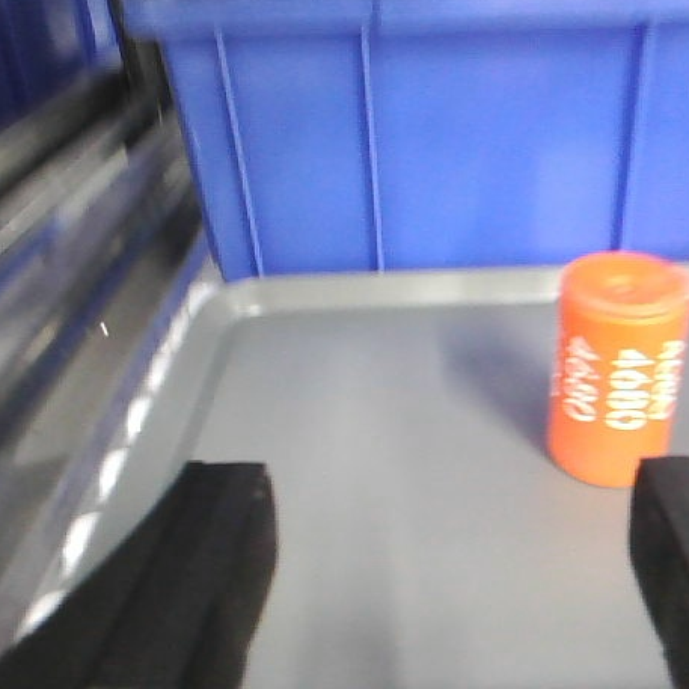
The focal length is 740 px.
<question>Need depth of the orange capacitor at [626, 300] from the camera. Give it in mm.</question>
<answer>254 mm</answer>
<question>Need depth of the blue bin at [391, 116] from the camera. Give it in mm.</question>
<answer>379 mm</answer>
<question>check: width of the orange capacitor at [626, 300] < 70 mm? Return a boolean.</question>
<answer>true</answer>
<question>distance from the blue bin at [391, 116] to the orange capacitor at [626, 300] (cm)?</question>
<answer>18.0 cm</answer>
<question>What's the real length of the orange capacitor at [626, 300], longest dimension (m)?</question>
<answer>0.090 m</answer>
